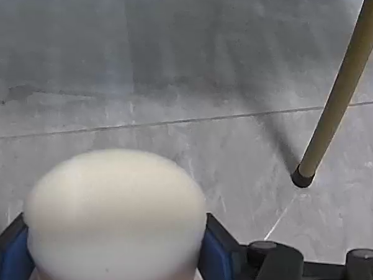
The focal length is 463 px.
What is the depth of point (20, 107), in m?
0.563
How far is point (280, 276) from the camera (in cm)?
8.2
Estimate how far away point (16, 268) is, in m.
0.109
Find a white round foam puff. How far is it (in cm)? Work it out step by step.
Position in the image: (116, 226)
Opposite edges: (28, 250), (205, 229)
Apparent size = sqrt((205 - 28)^2 + (250 - 229)^2) = 178 px
Physical size: about 4.8 cm
Distance from the camera = focal length * physical size / apparent size = 463 * 4.8 / 178 = 12.5 cm
